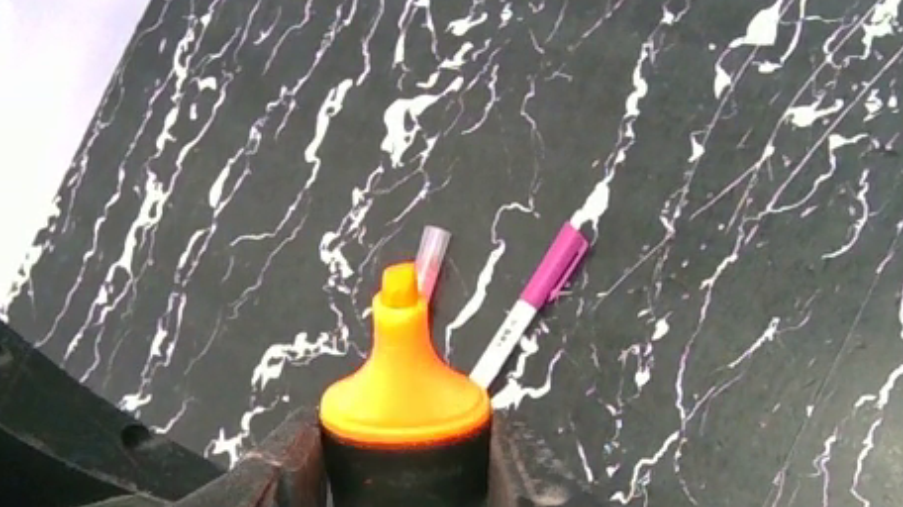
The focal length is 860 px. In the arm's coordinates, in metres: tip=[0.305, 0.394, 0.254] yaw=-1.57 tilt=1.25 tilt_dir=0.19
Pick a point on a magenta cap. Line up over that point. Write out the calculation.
Magenta cap: at (569, 248)
Where the gripper would land: (405, 429)
Error right in the picture: about -0.049 m (measured in the arm's xy plane; from this camera angle, the point appears right of the landing spot)
Error up in the picture: about 0.129 m
Picture right, in the arm's axes = (cos(yaw), sin(yaw)) = (cos(-1.57), sin(-1.57)) = (0.001, -1.000)
Picture up, in the arm's axes = (-sin(yaw), cos(yaw)) = (1.000, 0.001)
Move = error right * picture right + error up * picture up = -0.049 * (0.001, -1.000) + 0.129 * (1.000, 0.001) = (0.129, 0.049) m
New position = tip + move = (0.305, 0.394) + (0.129, 0.049) = (0.434, 0.443) m
Length of the move = sqrt(0.129^2 + 0.049^2) = 0.138 m
Already lined up (within 0.02 m)? 0.138 >= 0.02, so no
